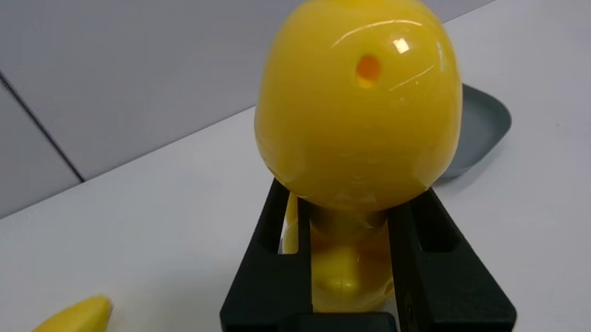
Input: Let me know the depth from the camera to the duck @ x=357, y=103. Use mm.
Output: Around 65 mm.
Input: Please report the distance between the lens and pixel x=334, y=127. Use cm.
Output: It's 6.7 cm away.
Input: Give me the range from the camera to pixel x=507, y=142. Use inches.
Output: About 12.6 in from the camera.
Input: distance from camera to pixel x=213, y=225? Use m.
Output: I'd estimate 0.287 m.
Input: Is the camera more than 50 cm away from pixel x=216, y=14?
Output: No
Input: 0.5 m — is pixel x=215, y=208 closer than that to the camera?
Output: Yes
